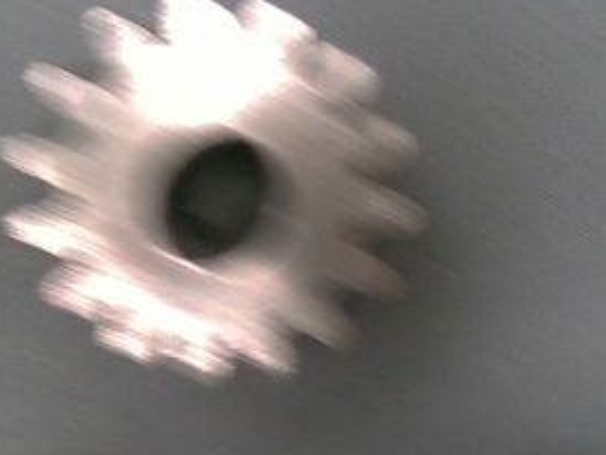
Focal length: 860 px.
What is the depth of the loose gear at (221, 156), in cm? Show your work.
Actual size ≈ 5.0 cm
Endpoints: (149, 362), (274, 10)
Apparent size = √((274 - 149)² + (362 - 10)²) = 374 px
Depth = focal length × actual size / apparent size = 860 × 5.0 / 374 = 11.5 cm
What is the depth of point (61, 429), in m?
0.128
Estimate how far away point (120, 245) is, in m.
0.111
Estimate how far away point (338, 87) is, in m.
0.110
